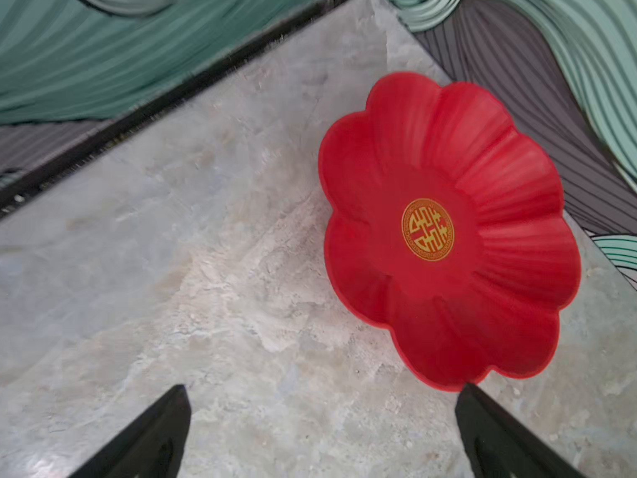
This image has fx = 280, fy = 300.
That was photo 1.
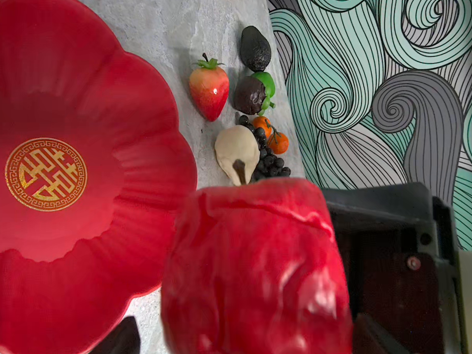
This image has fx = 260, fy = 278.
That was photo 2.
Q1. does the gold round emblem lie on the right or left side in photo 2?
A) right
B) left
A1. B

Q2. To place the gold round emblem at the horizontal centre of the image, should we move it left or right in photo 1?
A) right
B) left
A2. B

